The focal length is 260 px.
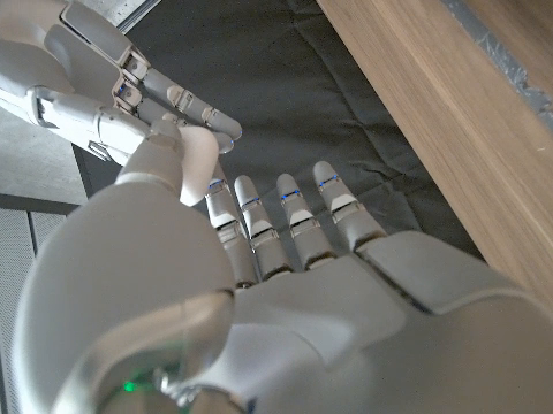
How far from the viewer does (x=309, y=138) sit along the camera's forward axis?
22.31 inches

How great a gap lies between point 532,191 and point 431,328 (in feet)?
1.020

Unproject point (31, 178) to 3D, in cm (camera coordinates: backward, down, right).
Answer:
(-115.3, -12.8, -120.6)

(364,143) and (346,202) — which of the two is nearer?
(346,202)

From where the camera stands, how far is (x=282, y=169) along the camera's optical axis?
22.88 inches

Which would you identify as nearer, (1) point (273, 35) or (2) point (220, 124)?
(2) point (220, 124)

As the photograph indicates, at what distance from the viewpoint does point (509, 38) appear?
0.219 metres

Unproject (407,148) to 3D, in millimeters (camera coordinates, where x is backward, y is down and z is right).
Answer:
(-504, -99, 239)

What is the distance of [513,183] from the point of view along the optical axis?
11.65 inches

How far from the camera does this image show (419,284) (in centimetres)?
6.4

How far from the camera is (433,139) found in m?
0.404

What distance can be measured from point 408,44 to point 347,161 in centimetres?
21.9

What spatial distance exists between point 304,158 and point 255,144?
0.408 ft

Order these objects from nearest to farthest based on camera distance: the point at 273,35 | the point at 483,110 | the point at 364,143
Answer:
the point at 483,110, the point at 364,143, the point at 273,35

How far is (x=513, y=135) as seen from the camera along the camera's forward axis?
0.864ft

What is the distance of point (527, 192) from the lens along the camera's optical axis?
0.931 feet

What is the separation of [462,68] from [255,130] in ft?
1.339
